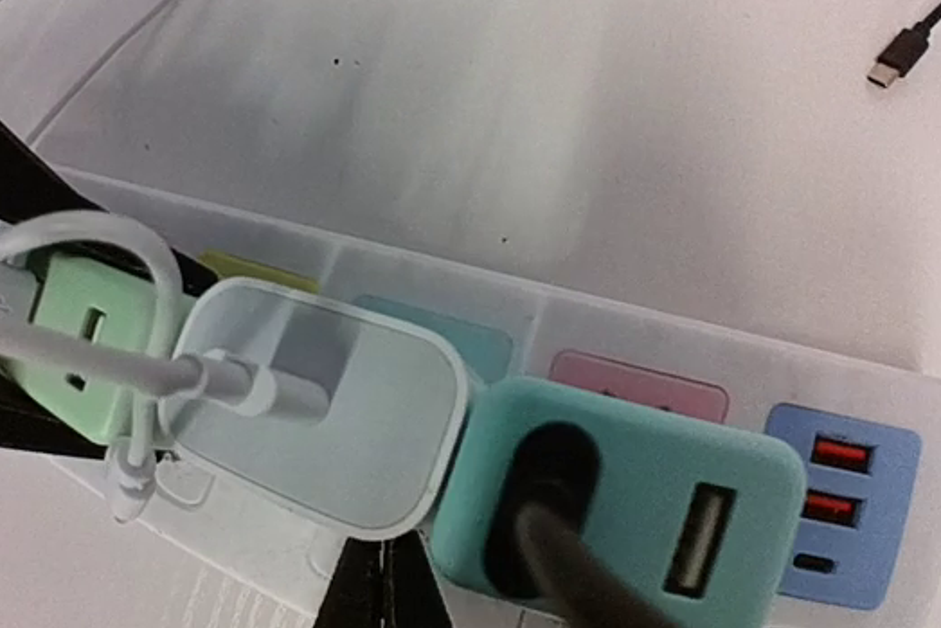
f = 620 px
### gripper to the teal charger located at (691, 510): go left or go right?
The answer is right.

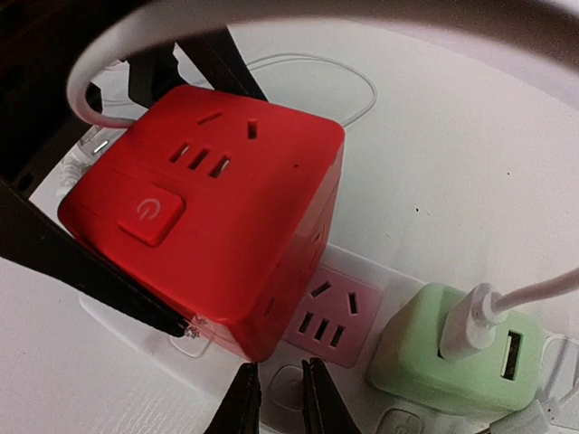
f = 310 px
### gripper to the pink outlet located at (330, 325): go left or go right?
The answer is right.

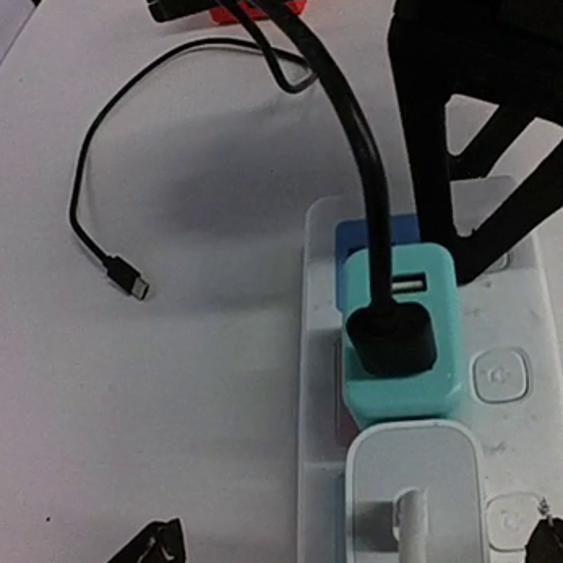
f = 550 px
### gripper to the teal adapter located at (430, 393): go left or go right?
The answer is right.

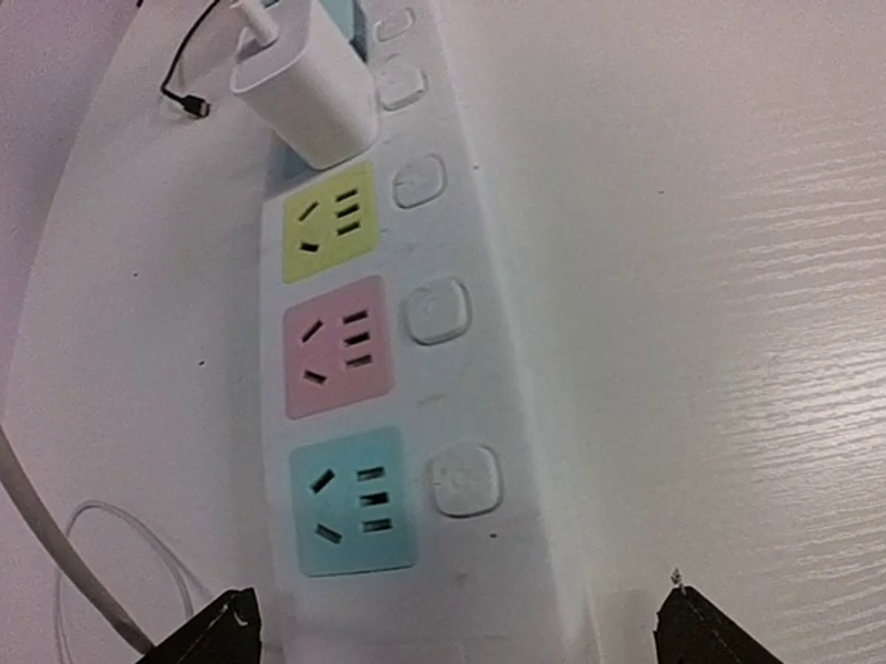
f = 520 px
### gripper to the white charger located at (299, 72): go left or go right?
The answer is left.

